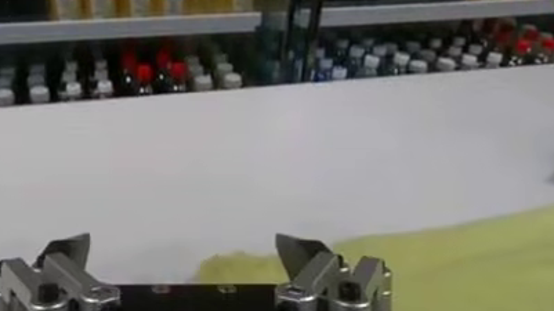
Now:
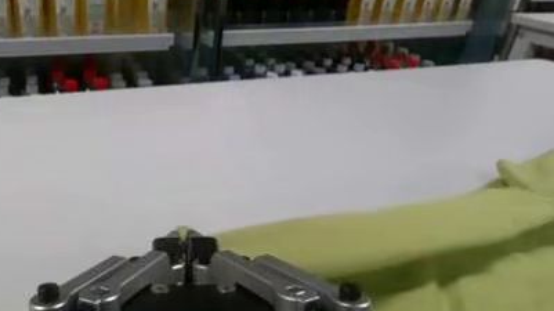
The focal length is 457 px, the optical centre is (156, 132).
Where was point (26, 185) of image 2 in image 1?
[112, 241]
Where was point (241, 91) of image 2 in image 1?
[374, 95]
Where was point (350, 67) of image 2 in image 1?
[464, 49]
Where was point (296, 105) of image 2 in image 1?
[455, 117]
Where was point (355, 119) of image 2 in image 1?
[548, 139]
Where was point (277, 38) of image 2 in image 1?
[382, 16]
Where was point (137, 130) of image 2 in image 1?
[249, 153]
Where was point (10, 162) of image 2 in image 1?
[88, 200]
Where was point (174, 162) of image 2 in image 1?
[309, 206]
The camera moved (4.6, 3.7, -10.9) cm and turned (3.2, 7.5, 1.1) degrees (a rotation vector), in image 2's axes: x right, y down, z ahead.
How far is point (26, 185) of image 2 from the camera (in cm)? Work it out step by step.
In image 1: (112, 241)
Lens distortion: small
With the camera's turn undone = (112, 241) rotated by (-3.2, -7.5, -1.1) degrees = (52, 273)
Shift in y = 273 − 185 = 88 px
Pixels from centre = 273 − 132 = 141 px
Depth = (focal length × move down − pixels from centre × move ahead) / shift = (457 × 3.7 − 141 × (-10.9)) / 88 = (1690.9 − (-1536.9)) / 88 = 3227.8 / 88 = 36.7 cm
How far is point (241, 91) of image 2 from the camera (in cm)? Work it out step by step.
In image 1: (374, 95)
Lens distortion: small
With the camera's turn undone = (374, 95) rotated by (-3.2, -7.5, -1.1) degrees = (304, 118)
Shift in x = 304 − 241 = 63 px
Pixels from centre = 304 − 156 = 148 px
Depth = (focal length × move right − pixels from centre × move ahead) / shift = (457 × 4.6 − 148 × (-10.9)) / 63 = (2102.2 − (-1613.2)) / 63 = 3715.4 / 63 = 59.0 cm
